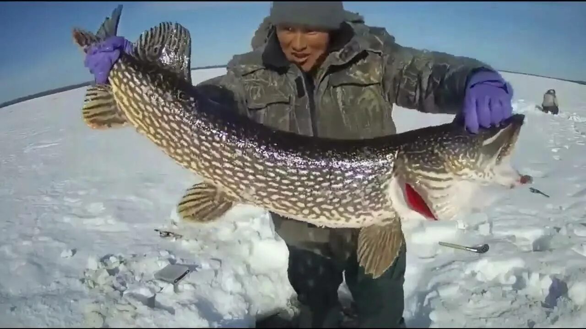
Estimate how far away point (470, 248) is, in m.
1.85
